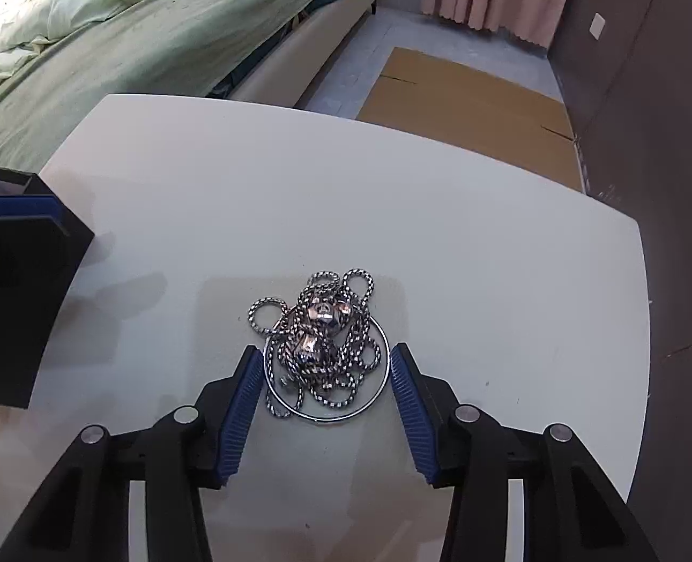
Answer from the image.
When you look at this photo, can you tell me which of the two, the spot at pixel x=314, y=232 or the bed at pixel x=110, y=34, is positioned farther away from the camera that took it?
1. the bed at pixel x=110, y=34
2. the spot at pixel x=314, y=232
1.
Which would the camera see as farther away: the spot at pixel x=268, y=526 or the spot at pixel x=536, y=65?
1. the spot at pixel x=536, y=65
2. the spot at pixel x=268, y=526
1.
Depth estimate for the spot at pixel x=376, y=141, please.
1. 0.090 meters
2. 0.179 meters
2.
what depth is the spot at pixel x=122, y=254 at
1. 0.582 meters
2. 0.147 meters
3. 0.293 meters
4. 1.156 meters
2.
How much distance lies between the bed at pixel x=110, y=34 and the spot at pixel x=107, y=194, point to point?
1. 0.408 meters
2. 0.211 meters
1.
